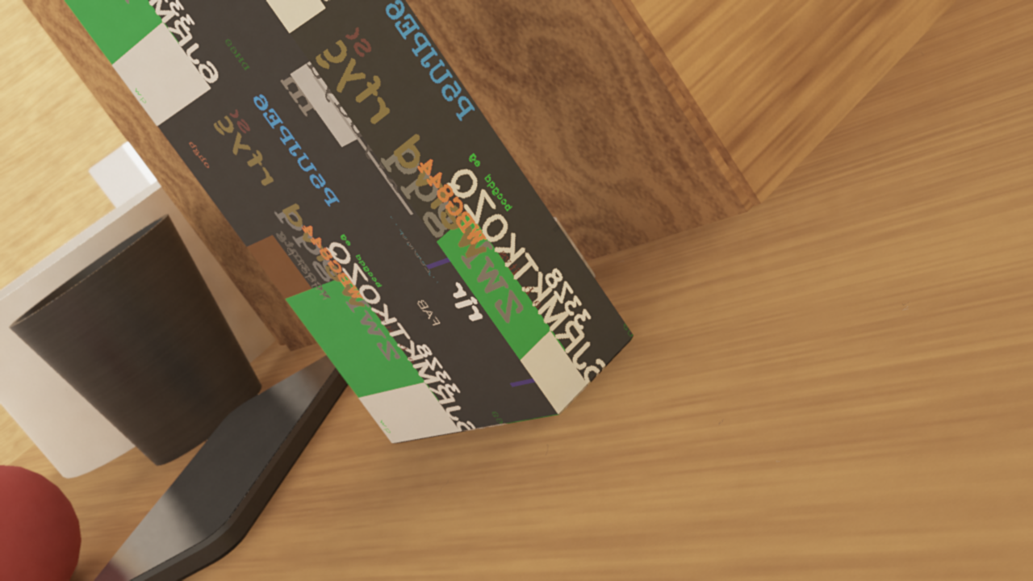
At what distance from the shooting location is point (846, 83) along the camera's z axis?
47.7 centimetres

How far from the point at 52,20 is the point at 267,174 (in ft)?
0.964

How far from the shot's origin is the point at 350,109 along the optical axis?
369 millimetres

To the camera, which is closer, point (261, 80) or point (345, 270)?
point (261, 80)

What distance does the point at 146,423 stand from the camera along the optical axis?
25.04 inches

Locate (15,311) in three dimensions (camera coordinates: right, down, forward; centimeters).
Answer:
(-23.9, 1.0, 71.2)

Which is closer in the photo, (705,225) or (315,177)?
(315,177)

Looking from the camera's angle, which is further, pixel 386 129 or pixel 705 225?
pixel 705 225

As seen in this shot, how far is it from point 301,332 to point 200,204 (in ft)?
0.241

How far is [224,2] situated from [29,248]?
13.047 ft

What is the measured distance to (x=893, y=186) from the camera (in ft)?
1.273

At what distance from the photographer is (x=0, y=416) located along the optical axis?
429.6cm

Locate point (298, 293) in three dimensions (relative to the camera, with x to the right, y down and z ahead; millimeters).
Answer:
(-64, 1, 440)

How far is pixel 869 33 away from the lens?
0.487 meters

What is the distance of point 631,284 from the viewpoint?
17.92 inches

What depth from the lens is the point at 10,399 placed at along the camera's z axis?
0.748m

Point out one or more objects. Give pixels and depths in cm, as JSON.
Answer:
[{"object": "cup", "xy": [144, 344], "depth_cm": 62.3}]

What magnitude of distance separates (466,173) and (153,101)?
102mm
